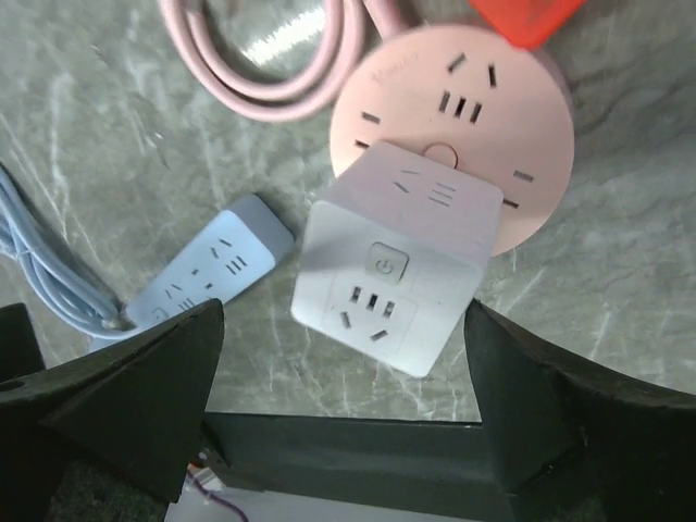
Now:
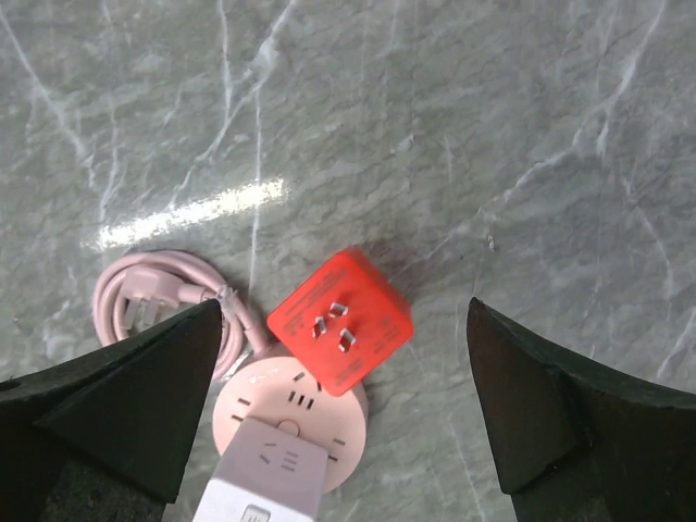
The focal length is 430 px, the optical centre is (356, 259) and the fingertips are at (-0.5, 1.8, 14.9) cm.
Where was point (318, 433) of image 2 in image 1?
[488, 164]
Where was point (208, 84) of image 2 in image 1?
out of view
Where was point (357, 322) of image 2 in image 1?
out of view
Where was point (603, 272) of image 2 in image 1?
out of view
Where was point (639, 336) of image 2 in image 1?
out of view
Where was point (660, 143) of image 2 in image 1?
out of view
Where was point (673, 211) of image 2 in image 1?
out of view
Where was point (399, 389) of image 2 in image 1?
[638, 82]
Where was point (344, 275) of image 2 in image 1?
out of view
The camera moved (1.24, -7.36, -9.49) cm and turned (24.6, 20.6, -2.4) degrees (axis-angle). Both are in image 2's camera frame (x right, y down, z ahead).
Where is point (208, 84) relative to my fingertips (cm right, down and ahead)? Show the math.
In image 1: out of view, so can't triangulate
Estimated depth ~ 27.2 cm
Right of the camera = (x - centre x) * depth / focal length = (208 - 356) * 27.2 / 430 = -9.4 cm
Down from the camera = (y - centre y) * depth / focal length = (84 - 259) * 27.2 / 430 = -11.1 cm
From the fingertips = (right, down, depth) - fingertips = (-9.4, -11.1, 27.2) - (-0.5, 1.8, 14.9) = (-8.9, -12.9, 12.3) cm
Would the fingertips close on that exact spot? no
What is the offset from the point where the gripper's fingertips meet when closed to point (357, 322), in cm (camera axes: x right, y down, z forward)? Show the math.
In image 1: out of view, so can't triangulate
Estimated depth ~ 22.7 cm
Right of the camera = (x - centre x) * depth / focal length = (357 - 356) * 22.7 / 430 = 0.1 cm
Down from the camera = (y - centre y) * depth / focal length = (322 - 259) * 22.7 / 430 = 3.3 cm
From the fingertips = (right, down, depth) - fingertips = (0.1, 3.3, 22.7) - (-0.5, 1.8, 14.9) = (0.6, 1.5, 7.8) cm
Would the fingertips close on that exact spot? no
